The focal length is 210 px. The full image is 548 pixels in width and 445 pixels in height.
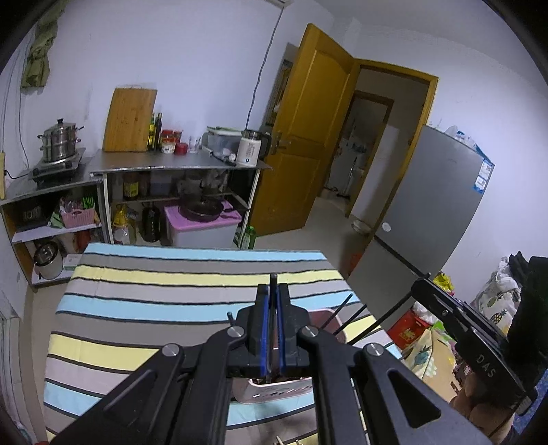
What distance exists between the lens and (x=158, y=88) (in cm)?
101.0

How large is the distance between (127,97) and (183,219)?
956 millimetres

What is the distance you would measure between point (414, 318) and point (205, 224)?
5.179 ft

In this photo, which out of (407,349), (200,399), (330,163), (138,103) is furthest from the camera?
(330,163)

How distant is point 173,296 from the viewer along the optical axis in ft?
1.306

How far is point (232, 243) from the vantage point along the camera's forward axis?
5.510ft

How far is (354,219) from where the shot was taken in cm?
306.5

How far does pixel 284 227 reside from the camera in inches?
85.44

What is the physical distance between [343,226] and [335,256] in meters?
0.853

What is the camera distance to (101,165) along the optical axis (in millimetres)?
802

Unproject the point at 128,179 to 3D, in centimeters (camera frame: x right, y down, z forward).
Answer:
(-95.2, -36.9, 114.1)

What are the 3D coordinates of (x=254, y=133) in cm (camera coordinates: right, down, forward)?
(-10.4, -65.4, 124.7)

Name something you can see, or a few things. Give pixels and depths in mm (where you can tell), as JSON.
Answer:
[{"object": "striped cloth", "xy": [154, 301], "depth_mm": 367}, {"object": "pink utensil basket", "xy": [281, 391], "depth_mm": 253}, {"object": "cutting board", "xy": [130, 119], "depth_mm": 985}, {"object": "thin dark utensil handle", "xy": [273, 279]}]

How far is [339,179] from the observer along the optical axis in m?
3.744

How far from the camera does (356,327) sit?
448 mm

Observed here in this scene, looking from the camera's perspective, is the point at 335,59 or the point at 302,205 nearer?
the point at 335,59

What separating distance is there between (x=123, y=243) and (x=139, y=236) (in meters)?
0.305

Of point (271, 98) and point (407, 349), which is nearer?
point (407, 349)
